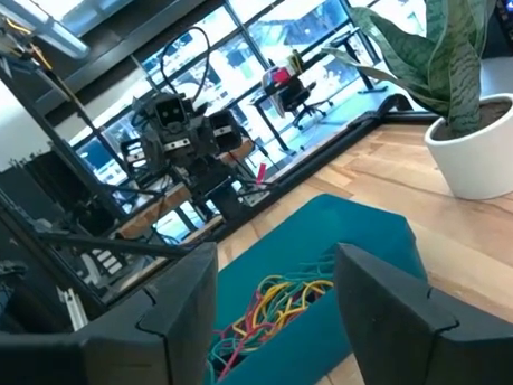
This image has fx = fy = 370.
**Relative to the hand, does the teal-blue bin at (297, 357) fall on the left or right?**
right

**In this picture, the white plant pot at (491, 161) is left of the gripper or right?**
right

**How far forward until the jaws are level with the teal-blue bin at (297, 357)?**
13.8 cm

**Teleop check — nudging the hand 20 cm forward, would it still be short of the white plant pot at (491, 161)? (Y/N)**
Y

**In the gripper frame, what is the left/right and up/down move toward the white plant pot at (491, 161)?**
right 22.8 cm / down 3.2 cm

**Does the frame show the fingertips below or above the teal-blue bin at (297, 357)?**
above

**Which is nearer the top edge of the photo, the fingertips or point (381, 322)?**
the fingertips

